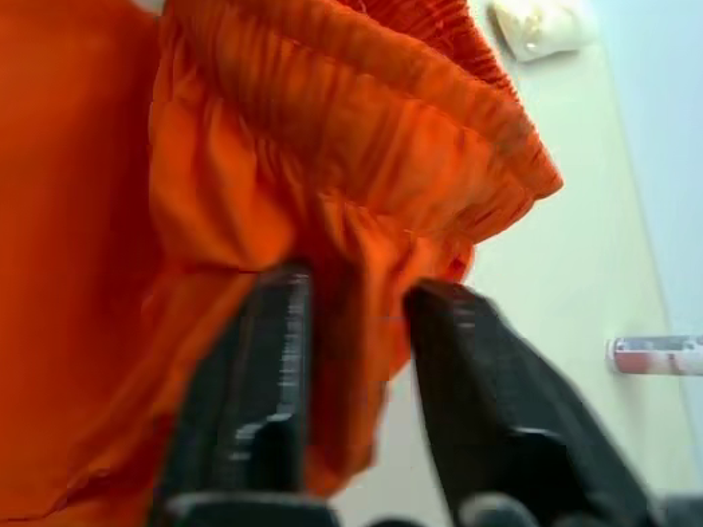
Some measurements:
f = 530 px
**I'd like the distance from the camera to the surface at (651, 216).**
It's about 0.592 meters away.

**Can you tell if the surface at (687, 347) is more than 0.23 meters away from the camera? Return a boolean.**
True

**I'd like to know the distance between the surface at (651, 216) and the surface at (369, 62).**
I get 0.599 meters.

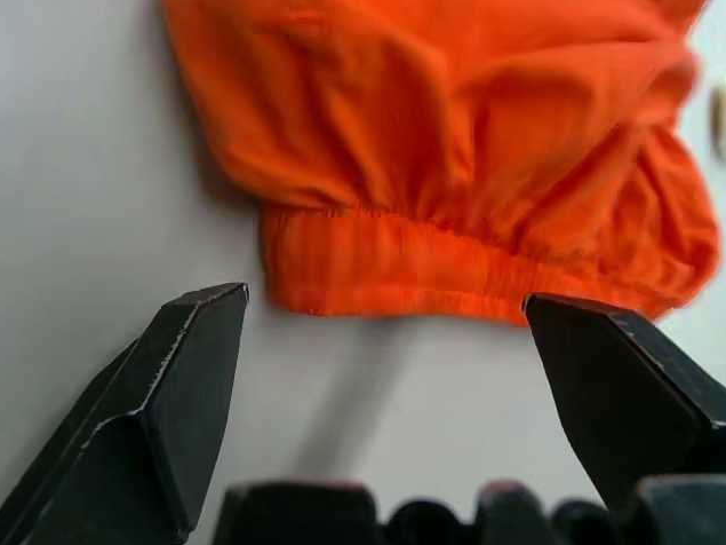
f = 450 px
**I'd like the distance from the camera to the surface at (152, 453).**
It's about 0.059 meters away.

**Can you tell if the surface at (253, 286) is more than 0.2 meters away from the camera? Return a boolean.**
False

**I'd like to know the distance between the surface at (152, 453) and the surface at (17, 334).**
I get 0.044 meters.

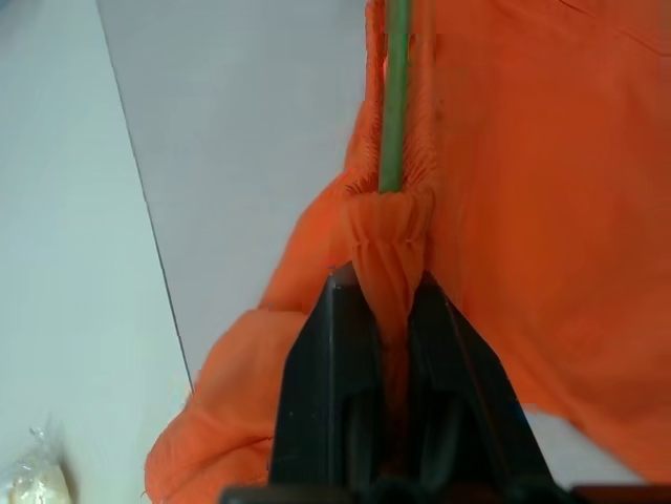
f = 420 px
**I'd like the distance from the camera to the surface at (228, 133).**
It's about 0.339 meters away.

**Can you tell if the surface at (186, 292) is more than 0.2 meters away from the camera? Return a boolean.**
True

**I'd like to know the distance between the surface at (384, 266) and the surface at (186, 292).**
I get 0.283 meters.

